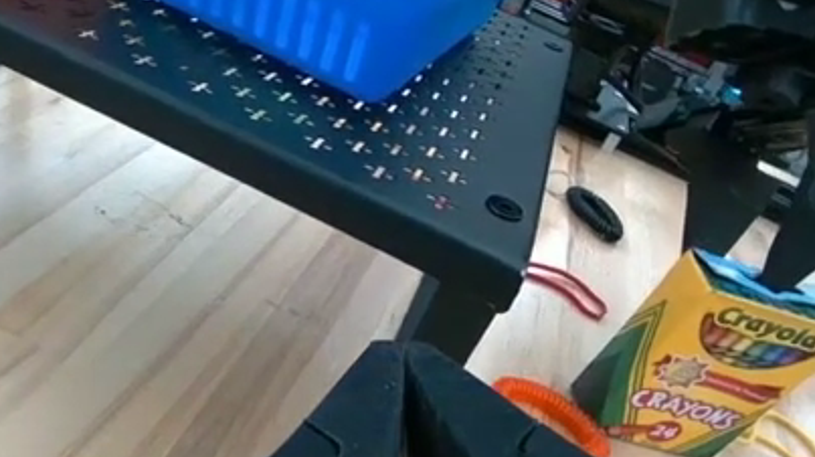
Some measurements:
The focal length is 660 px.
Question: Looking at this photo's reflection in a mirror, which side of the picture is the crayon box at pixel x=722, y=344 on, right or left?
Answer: left

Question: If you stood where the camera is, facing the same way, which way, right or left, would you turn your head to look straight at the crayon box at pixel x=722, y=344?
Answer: right

